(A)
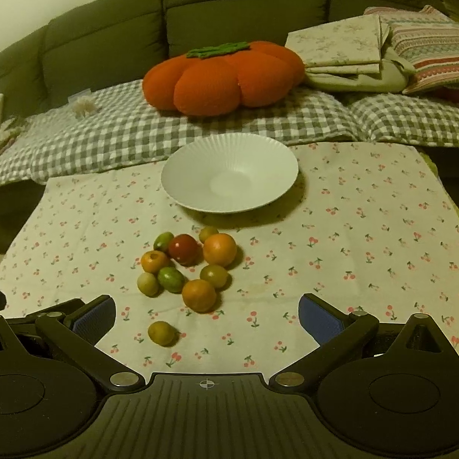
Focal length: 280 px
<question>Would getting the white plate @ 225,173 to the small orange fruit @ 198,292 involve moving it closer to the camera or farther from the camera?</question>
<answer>closer</answer>
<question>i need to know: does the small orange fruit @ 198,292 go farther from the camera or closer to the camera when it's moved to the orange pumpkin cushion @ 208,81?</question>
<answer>farther</answer>
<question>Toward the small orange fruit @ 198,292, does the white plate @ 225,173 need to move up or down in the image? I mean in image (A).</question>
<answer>down</answer>
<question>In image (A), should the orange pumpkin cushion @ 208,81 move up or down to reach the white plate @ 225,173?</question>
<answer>down</answer>
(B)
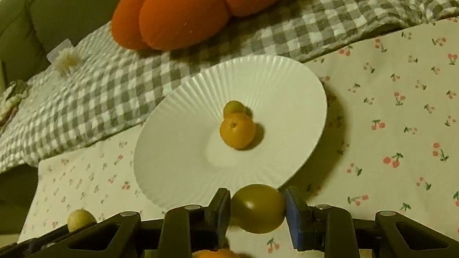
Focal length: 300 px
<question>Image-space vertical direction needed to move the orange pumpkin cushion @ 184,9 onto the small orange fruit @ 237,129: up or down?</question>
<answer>down</answer>
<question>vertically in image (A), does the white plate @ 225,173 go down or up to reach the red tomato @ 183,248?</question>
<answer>down</answer>
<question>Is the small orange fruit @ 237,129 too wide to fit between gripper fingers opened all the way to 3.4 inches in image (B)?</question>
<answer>nope</answer>
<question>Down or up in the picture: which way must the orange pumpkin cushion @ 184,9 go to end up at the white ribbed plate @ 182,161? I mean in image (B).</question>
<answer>down</answer>
